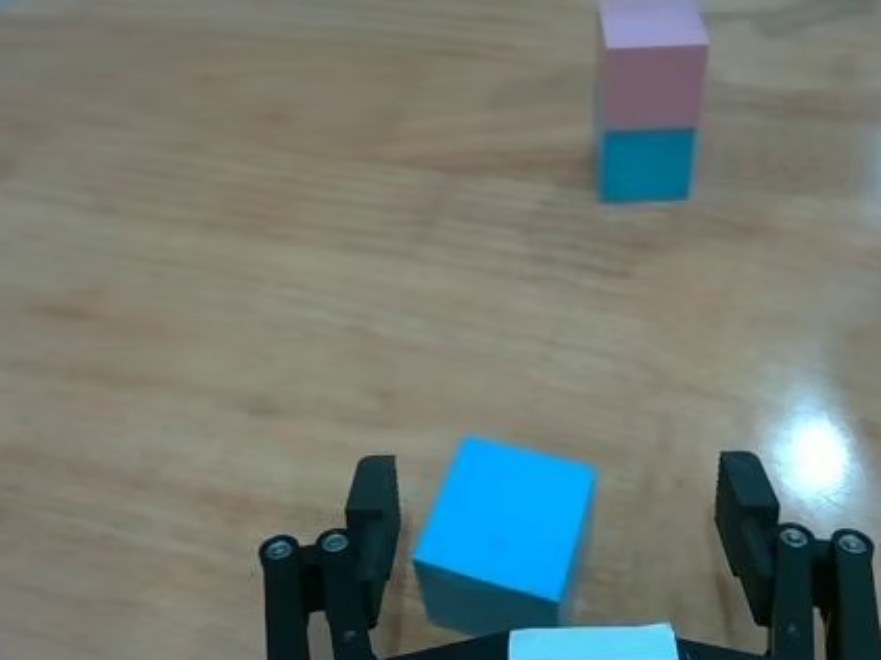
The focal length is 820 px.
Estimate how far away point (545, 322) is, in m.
0.242
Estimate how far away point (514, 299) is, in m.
0.248
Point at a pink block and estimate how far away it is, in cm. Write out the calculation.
Location: (652, 32)
Opposite edges: (600, 61), (704, 61)
Size in the image = 704 - 600 = 104 px
Real size: about 3.0 cm
Depth = focal length * real size / size in the image = 820 * 3.0 / 104 = 23.7 cm
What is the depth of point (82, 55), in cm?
37.0
